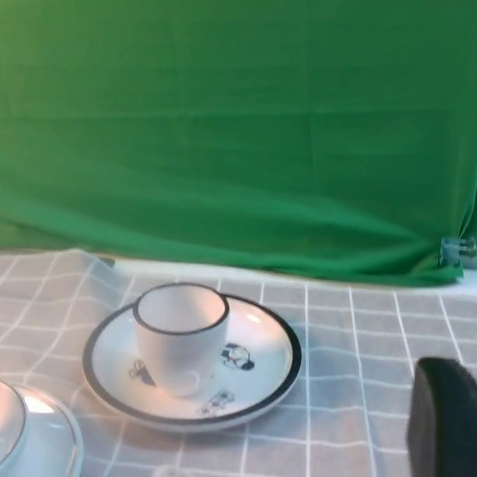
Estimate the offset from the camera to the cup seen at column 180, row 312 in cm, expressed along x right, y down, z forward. [-6.4, 6.1, 51.9]
